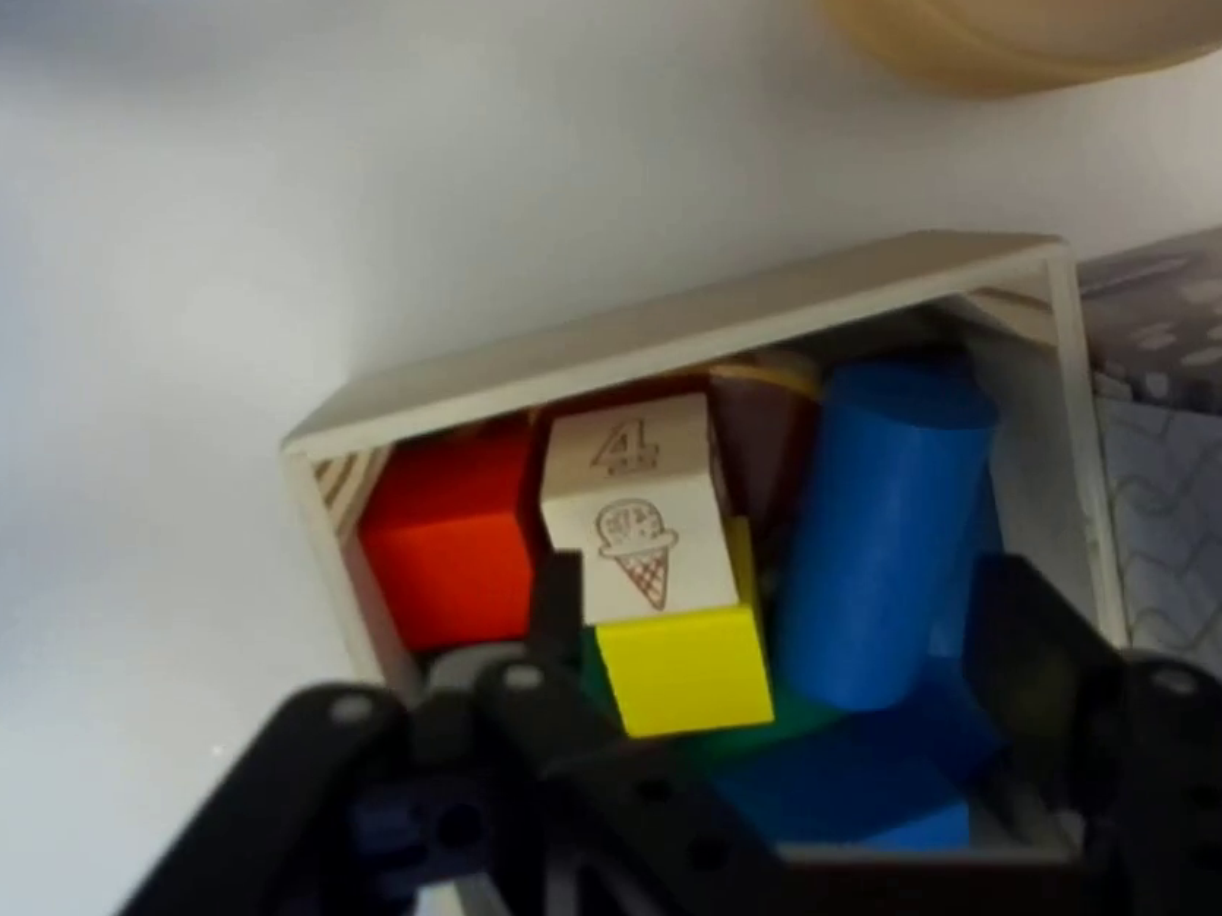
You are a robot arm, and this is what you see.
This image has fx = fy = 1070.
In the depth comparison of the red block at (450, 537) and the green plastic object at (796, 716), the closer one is the red block.
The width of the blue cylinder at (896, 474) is 2.8 cm.
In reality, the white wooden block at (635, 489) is 3.1 cm wide.
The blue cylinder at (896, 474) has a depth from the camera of 18.5 cm.
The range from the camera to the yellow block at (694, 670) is 19.6 cm.
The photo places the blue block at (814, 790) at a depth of 20.7 cm.
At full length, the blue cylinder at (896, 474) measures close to 6.5 cm.
